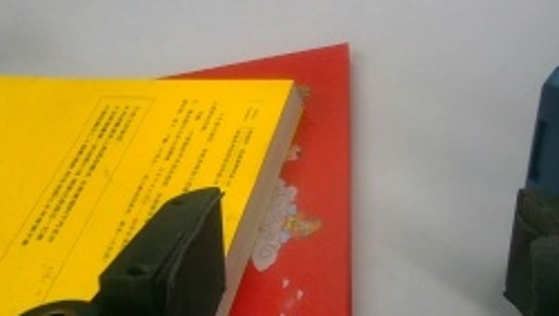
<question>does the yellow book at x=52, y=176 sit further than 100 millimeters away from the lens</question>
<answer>Yes</answer>
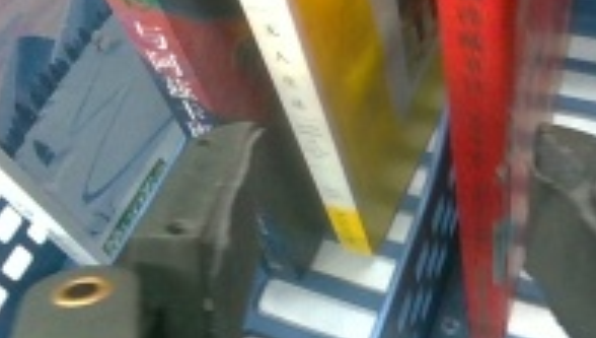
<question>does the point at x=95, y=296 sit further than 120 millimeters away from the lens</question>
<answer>No</answer>
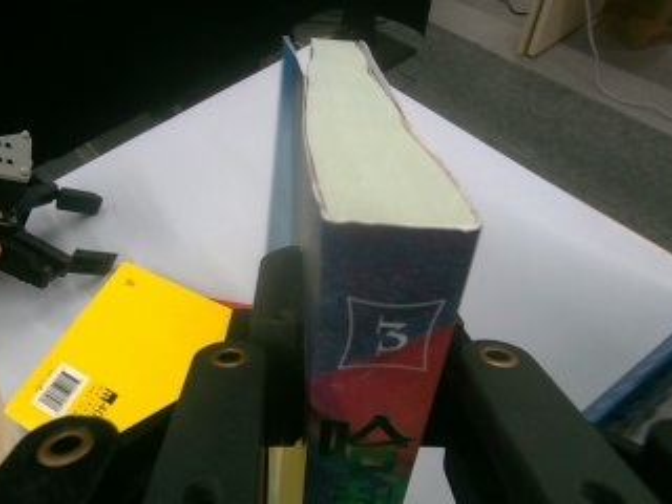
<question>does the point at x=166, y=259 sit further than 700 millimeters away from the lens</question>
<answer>No</answer>
